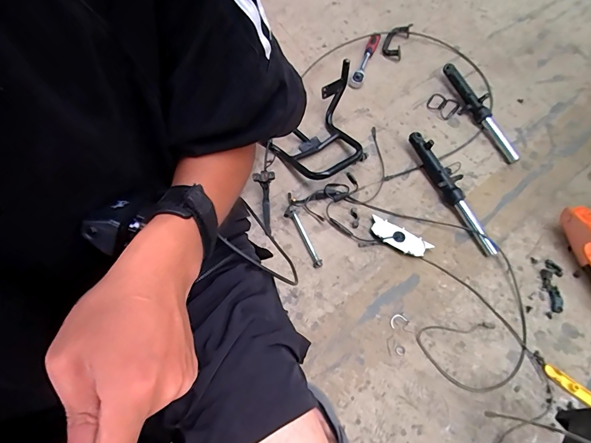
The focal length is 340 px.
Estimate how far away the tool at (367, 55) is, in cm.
100.1
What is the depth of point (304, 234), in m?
0.776
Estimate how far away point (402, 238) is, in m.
0.794
